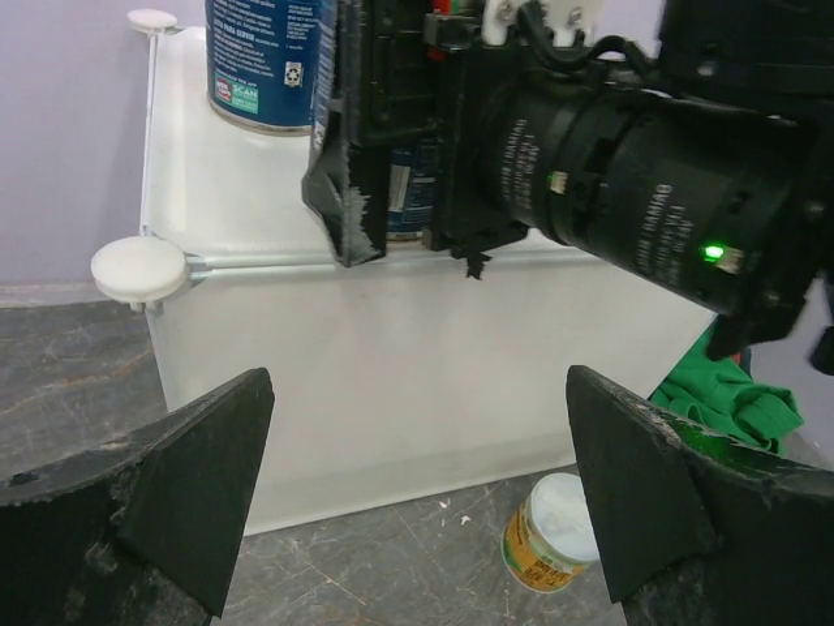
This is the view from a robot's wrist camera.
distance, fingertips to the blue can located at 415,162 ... 11.7cm
